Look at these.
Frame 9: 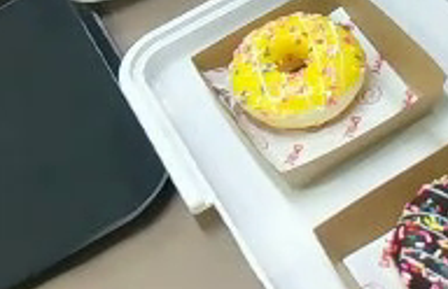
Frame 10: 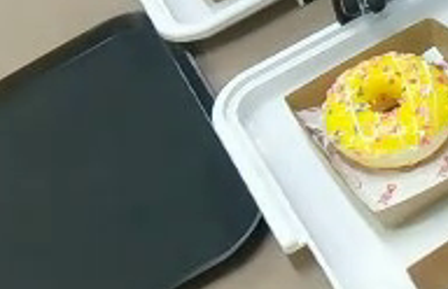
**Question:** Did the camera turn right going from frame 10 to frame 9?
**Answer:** yes

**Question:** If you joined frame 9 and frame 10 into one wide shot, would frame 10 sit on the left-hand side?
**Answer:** yes

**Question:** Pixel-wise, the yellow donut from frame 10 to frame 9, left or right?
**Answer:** left

